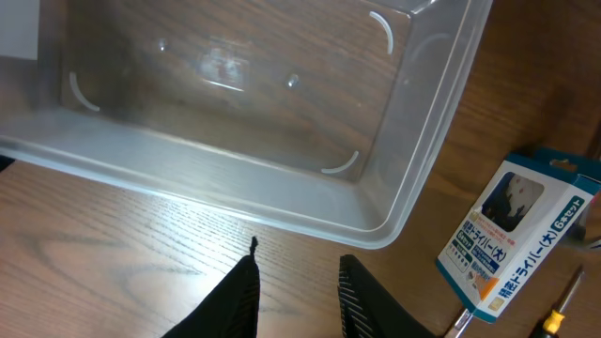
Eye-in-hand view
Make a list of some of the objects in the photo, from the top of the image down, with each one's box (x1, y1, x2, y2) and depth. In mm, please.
clear plastic bin: [0, 0, 491, 249], 281 mm
white and blue box: [436, 148, 601, 323], 236 mm

